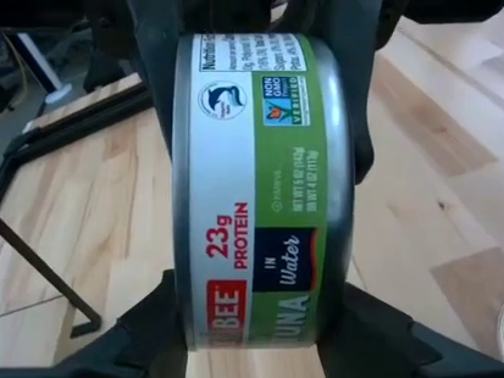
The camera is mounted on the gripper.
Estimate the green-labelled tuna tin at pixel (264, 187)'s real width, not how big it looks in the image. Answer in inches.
1.4 in
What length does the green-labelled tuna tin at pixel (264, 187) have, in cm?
7.0 cm
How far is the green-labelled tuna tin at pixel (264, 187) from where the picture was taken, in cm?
7.5 cm
